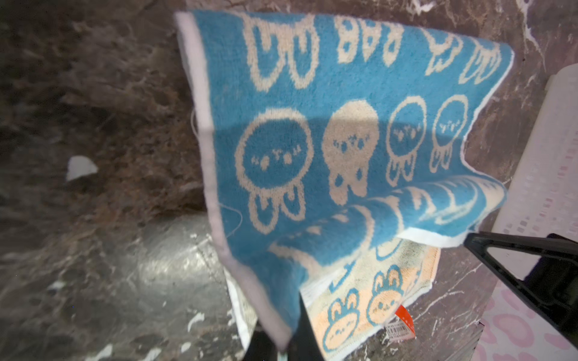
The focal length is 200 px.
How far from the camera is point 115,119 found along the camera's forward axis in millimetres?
84

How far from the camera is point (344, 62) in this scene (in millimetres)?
109

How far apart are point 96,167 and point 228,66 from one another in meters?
0.068

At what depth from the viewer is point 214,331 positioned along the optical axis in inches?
5.37

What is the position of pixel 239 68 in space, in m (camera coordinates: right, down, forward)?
(-0.017, -0.044, 0.084)

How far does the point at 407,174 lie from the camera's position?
0.171m

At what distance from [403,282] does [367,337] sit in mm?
73

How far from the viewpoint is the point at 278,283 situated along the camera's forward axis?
0.283ft

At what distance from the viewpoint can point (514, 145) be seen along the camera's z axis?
29.5 centimetres

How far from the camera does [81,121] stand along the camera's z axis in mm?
79

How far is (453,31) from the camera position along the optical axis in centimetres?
16.5

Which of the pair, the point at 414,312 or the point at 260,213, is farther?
the point at 414,312

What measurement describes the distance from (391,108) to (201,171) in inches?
5.20

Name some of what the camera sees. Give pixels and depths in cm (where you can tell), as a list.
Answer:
- white basket (547, 156)
- cream towel (375, 300): 21.7 cm
- blue towel (312, 140): 12.0 cm

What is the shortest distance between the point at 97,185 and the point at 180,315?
83 millimetres

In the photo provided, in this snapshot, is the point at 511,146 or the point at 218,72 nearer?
the point at 218,72

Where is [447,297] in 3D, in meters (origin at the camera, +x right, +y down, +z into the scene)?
(0.285, 0.186, 0.345)

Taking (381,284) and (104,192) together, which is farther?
(381,284)
